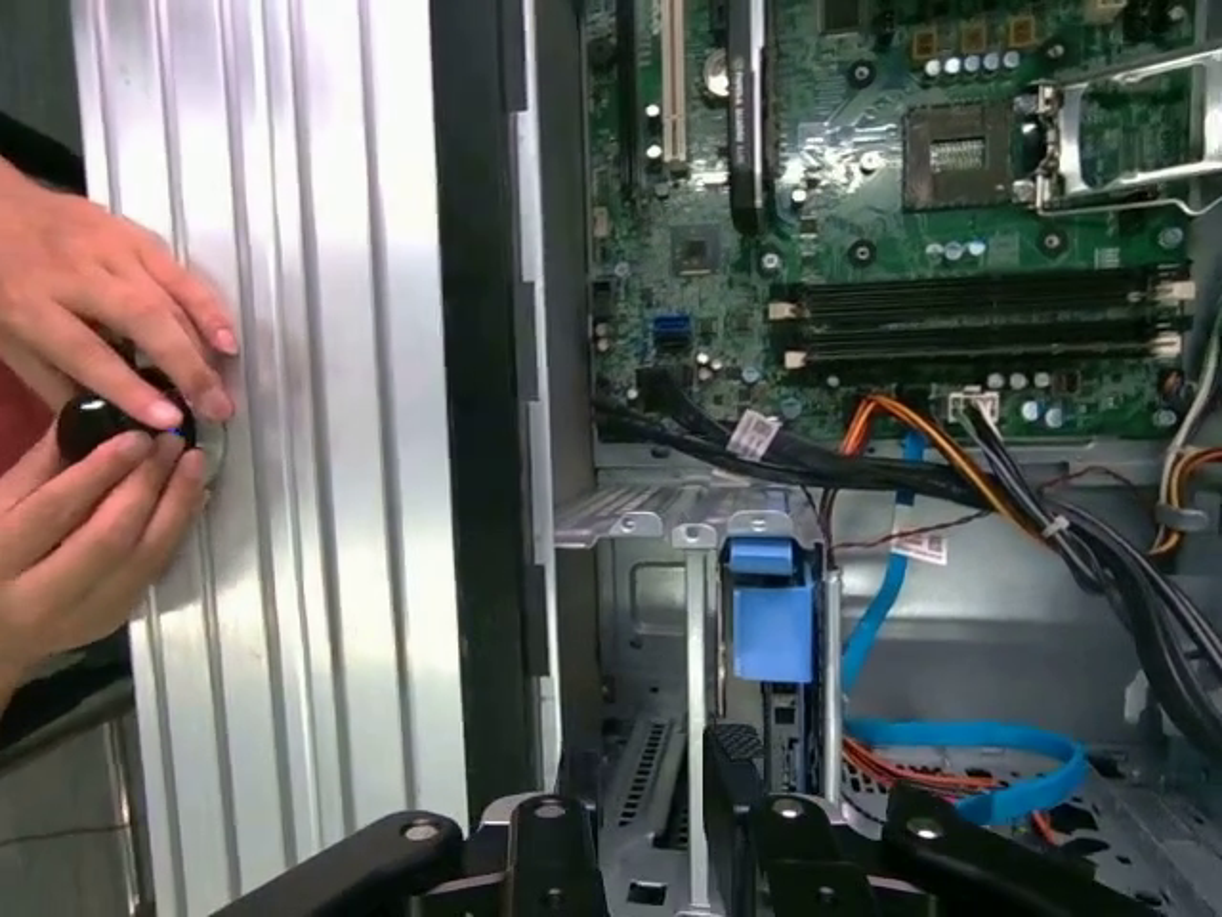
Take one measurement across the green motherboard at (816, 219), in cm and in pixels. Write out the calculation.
Actual span ≈ 24.3 cm
Edge pixels: (590, 219), (1186, 219)
Span in the image = 1186 − 590 = 596 px
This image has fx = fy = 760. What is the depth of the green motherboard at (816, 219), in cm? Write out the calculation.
Depth = focal length × actual span / span in the image = 760 × 24.3 / 596 = 31.0 cm
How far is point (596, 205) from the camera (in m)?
0.34
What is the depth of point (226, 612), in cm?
43.1
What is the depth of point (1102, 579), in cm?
26.0
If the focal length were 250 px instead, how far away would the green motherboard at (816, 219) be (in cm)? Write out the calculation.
Depth = focal length × actual span / span in the image = 250 × 24.3 / 596 = 10.2 cm
